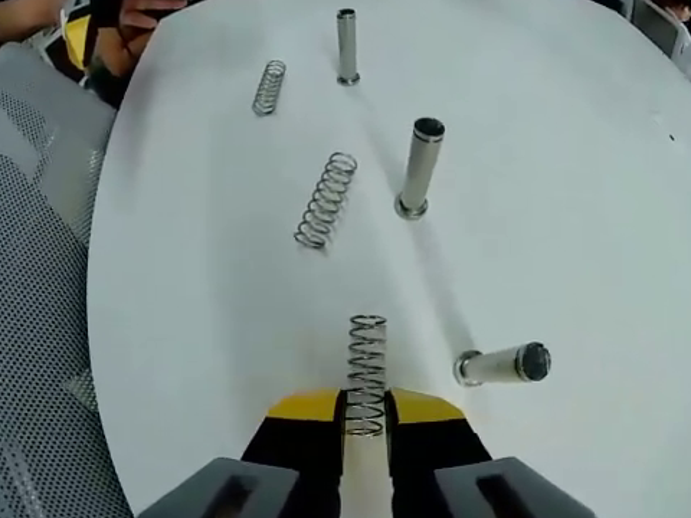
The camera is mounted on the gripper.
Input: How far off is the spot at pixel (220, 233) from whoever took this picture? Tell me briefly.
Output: 15.1 cm from the camera.
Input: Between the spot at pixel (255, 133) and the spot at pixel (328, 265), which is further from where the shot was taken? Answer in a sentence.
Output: The spot at pixel (255, 133) is the more distant one.
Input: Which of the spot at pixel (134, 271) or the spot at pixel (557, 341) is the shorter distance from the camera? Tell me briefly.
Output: Closer: the spot at pixel (557, 341)
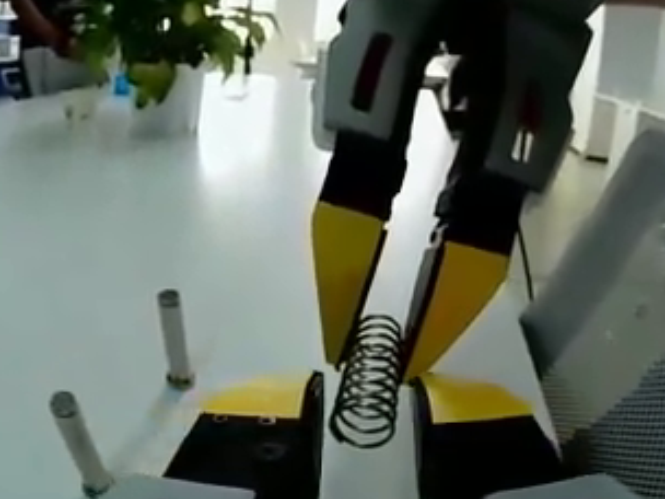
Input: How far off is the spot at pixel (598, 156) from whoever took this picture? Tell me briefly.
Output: 361.6 cm from the camera.
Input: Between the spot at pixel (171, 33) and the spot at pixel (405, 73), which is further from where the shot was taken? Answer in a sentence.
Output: The spot at pixel (171, 33) is the more distant one.
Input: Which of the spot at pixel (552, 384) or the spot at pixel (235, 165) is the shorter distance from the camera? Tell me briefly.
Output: Closer: the spot at pixel (552, 384)
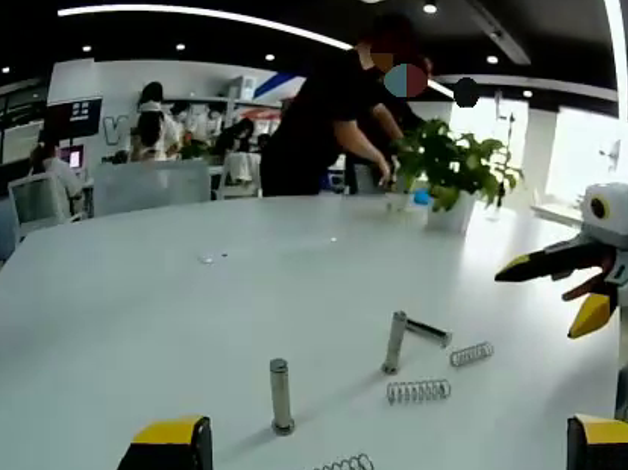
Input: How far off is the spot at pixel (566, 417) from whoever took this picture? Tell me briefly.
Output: 17.9 cm from the camera.
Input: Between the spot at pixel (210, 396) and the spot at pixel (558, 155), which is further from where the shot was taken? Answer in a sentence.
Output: The spot at pixel (558, 155) is the more distant one.
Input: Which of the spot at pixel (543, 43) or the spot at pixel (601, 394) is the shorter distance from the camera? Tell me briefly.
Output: Closer: the spot at pixel (601, 394)
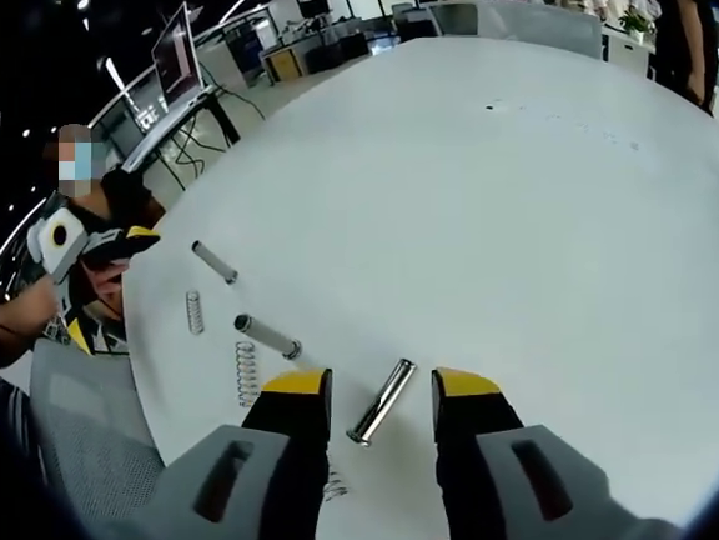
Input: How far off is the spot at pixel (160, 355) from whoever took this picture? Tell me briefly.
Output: 22.4 cm from the camera.
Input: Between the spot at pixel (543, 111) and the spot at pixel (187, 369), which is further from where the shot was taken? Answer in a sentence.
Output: The spot at pixel (543, 111) is the more distant one.
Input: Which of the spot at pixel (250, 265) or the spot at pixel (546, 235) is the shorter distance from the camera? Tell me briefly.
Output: Closer: the spot at pixel (546, 235)
